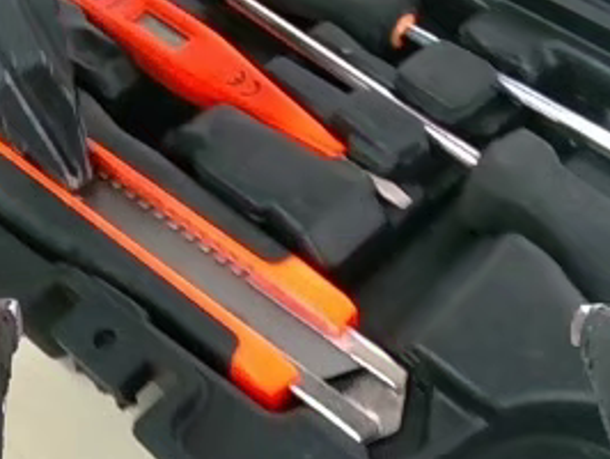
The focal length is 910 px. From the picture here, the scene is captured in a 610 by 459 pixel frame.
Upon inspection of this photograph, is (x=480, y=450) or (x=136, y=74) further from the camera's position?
(x=136, y=74)

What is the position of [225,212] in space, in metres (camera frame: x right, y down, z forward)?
(-0.017, -0.004, 0.197)

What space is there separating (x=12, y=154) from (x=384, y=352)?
3.76 inches

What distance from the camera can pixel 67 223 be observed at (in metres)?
0.194

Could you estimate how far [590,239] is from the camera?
0.184 metres

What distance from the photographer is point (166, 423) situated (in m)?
0.161

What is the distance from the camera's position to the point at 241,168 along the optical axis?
202 millimetres

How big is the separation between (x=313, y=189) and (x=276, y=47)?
0.055 meters

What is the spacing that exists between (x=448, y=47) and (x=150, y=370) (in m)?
0.106

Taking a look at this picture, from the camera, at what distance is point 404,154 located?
204 millimetres

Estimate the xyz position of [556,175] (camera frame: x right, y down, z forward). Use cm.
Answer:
(5.2, -1.1, 19.2)

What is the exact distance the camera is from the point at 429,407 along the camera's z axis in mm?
172

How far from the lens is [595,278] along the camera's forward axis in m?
0.182

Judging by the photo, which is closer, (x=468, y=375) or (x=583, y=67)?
(x=468, y=375)

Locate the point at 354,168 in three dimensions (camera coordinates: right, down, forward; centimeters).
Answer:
(1.1, -1.3, 20.2)

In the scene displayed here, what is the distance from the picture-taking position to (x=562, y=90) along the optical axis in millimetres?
220

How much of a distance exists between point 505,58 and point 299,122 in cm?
5.1

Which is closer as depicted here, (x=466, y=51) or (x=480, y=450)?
(x=480, y=450)

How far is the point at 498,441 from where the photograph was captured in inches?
6.55

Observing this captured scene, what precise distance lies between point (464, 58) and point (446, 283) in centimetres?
6.0
